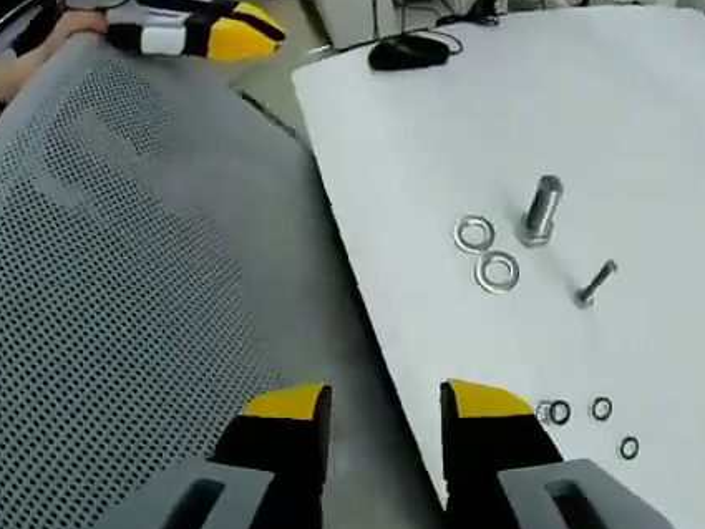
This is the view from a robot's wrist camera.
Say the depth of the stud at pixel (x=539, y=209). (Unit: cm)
Approximately 22.9 cm.

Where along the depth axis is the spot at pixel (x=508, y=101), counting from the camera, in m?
Approximately 0.354 m.

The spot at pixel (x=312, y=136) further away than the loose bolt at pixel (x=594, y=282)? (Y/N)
Y.

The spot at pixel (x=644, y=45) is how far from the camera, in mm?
Approximately 369 mm.

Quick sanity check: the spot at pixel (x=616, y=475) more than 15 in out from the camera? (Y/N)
N.

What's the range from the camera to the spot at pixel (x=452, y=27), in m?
Approximately 0.462 m.

